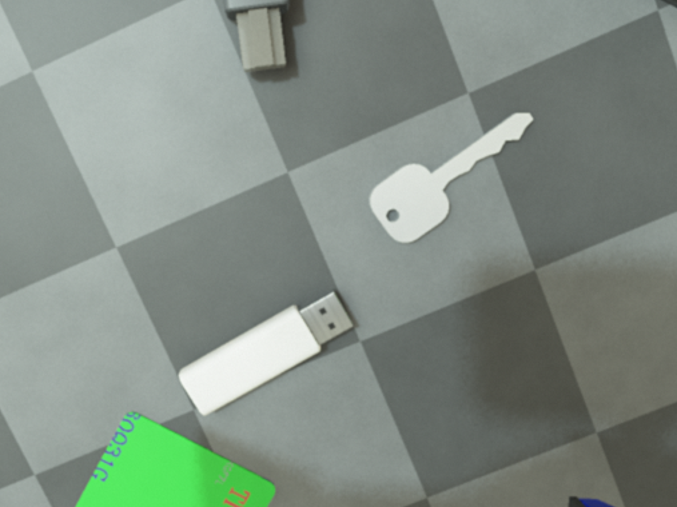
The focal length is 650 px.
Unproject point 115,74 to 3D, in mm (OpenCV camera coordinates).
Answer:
(-64, -52, 183)

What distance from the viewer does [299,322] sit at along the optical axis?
191 mm

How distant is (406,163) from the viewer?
0.644ft

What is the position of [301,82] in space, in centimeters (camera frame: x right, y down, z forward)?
(-1.1, -4.9, 18.9)

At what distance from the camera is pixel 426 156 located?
0.197 meters

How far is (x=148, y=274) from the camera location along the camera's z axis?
0.635ft

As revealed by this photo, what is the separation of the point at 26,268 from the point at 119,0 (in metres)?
0.084

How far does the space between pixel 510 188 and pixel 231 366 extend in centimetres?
9.8

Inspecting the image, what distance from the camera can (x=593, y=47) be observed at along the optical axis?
0.645 feet

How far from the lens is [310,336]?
0.192 m

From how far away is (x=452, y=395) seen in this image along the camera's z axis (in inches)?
8.25

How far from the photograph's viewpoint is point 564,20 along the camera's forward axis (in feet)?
0.638

